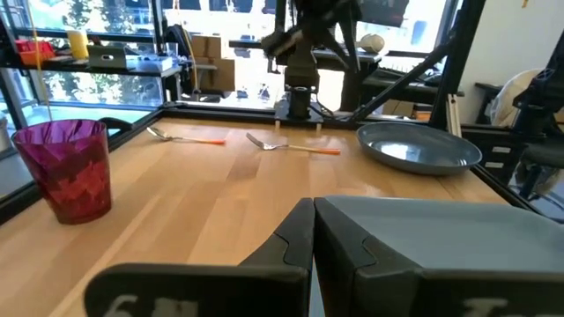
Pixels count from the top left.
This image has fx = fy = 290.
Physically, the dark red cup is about thirteen centimetres in length.
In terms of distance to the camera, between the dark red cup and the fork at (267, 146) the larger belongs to the fork.
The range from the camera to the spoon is sixty-five centimetres.
